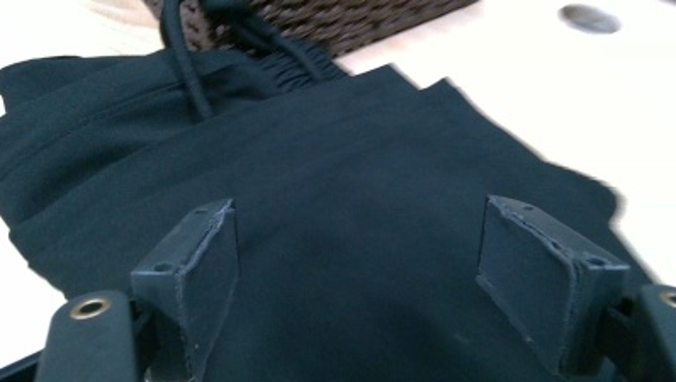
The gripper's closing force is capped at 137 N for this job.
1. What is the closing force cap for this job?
The closing force is capped at 137 N.
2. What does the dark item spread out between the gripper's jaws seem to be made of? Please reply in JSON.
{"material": "fabric"}
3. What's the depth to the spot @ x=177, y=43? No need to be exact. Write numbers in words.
Two hundred seven millimetres.
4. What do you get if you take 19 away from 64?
It's 45.
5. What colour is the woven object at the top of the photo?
It is dark brown.
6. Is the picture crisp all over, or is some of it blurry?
Some of it is blurry, particularly toward the right side and the background.
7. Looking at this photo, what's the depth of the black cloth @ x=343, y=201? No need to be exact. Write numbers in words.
One hundred ninety-four millimetres.
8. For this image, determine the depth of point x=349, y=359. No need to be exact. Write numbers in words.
One hundred thirty-nine millimetres.
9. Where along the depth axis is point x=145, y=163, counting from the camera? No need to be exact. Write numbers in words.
One hundred ninety-three millimetres.
